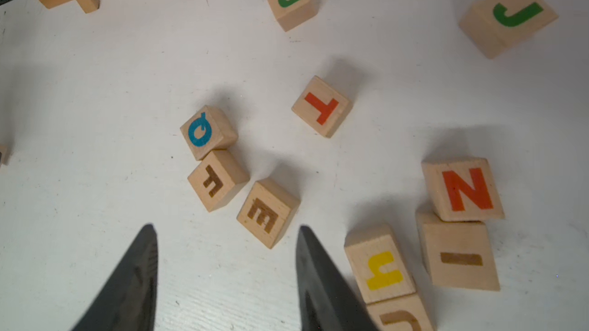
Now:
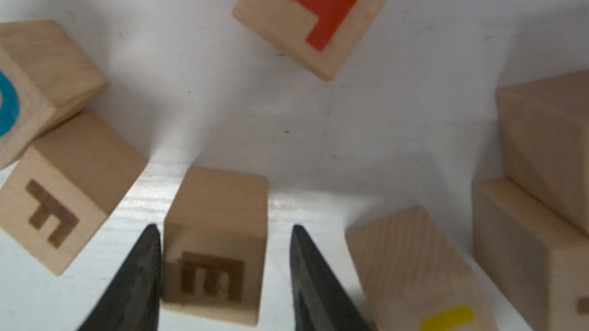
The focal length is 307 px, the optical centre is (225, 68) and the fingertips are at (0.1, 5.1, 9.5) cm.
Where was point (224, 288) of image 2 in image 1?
[264, 223]
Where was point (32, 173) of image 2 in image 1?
[209, 162]
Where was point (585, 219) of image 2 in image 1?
[439, 212]
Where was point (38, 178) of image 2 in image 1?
[211, 164]
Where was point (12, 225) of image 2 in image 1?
[195, 184]
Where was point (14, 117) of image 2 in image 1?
[208, 138]
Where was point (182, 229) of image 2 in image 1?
[256, 190]
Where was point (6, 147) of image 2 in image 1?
[202, 150]
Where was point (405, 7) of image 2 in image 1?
[372, 118]
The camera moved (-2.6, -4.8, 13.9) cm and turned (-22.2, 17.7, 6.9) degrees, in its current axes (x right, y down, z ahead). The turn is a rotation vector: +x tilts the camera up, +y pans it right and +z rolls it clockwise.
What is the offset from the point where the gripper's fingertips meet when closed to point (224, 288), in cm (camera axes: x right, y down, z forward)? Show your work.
Match in image 1: (264, 223)
Lens distortion: small
Without the rotation = (264, 223) rotated by (22.2, -17.7, -6.9) degrees = (178, 93)
Shift in y = 93 − 288 = -195 px
Pixels from centre = 93 − 68 = 25 px
Depth = (focal length × move down − pixels from centre × move ahead) / shift = (307 × (-4.8) − 25 × 13.9) / (-195) = (-1473.6 − 347.5) / (-195) = -1821.1 / (-195) = 9.3 cm
Right of the camera ≈ 0.0 cm
Down from the camera ≈ 6.3 cm
Offset = (right, down, depth) − fingertips = (0.0, 6.3, 9.3) − (0.1, 5.1, 9.5) = (-0.1, 1.2, -0.2) cm
Between the fingers? yes
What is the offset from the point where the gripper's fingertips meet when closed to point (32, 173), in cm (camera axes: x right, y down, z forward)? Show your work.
Match in image 1: (209, 162)
Lens distortion: small, but non-square pixels can throw off triangulation
Depth by eye ≈ 9.0 cm
Right of the camera ≈ -5.7 cm
Down from the camera ≈ 2.9 cm
Offset = (right, down, depth) − fingertips = (-5.7, 2.9, 9.0) − (0.1, 5.1, 9.5) = (-5.8, -2.2, -0.5) cm
Between the fingers? no
